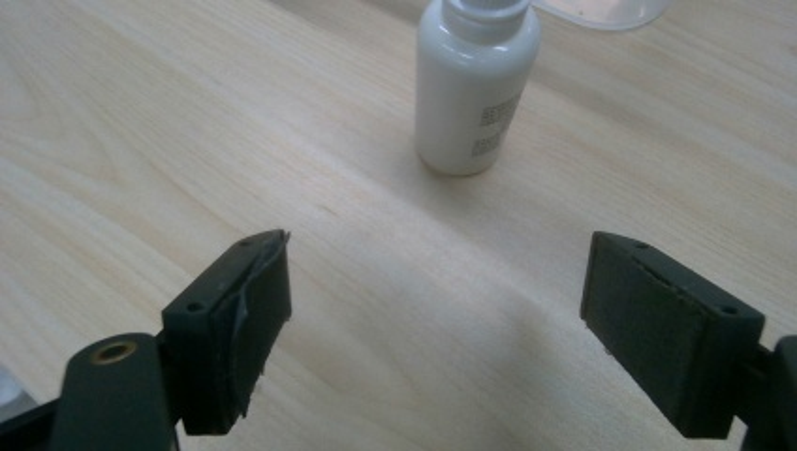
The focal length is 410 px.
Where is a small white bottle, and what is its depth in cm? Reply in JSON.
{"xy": [476, 32], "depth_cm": 8.9}
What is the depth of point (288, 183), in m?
0.140
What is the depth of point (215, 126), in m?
0.150
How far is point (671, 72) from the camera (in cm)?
15.9
